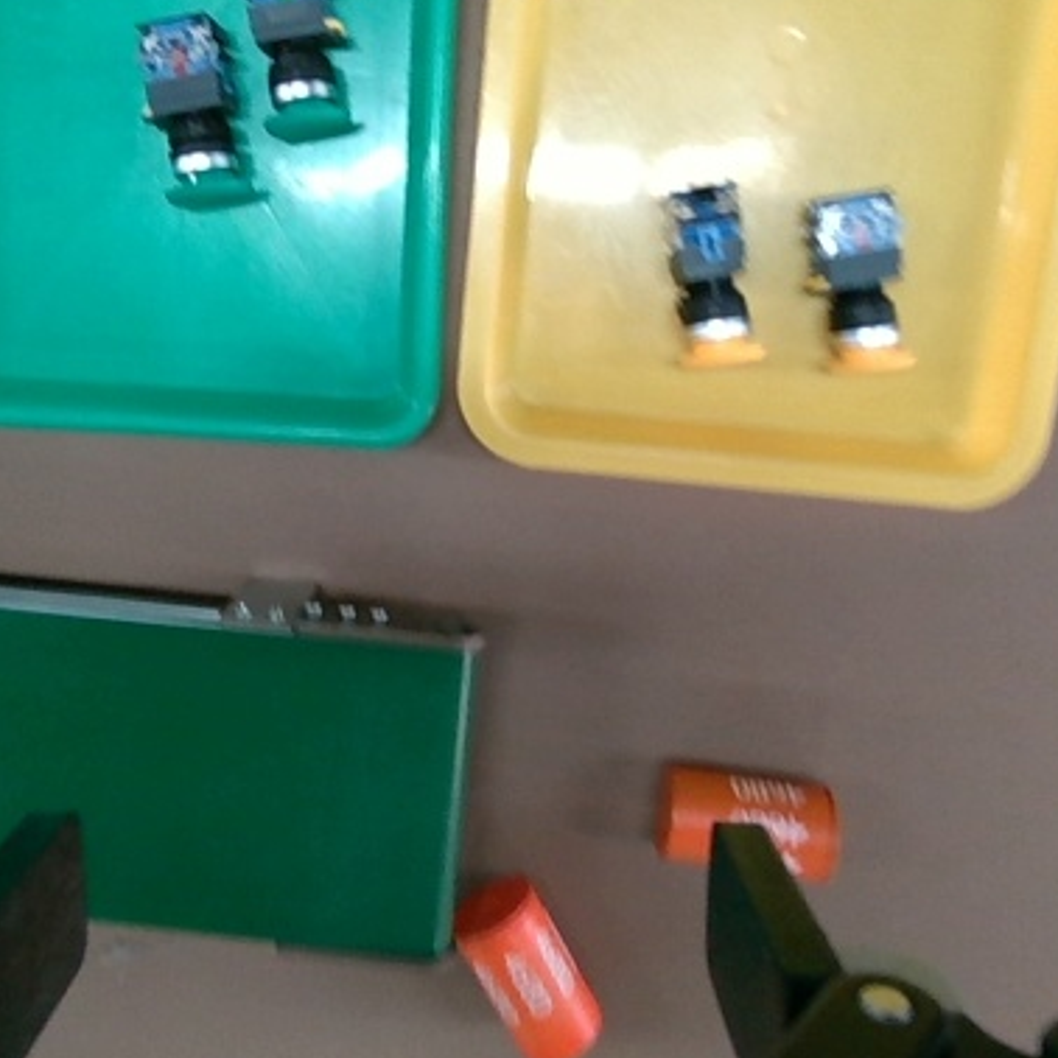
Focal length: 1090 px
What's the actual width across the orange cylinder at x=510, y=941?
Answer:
4.3 cm
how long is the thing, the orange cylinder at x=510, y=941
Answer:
9.1 cm
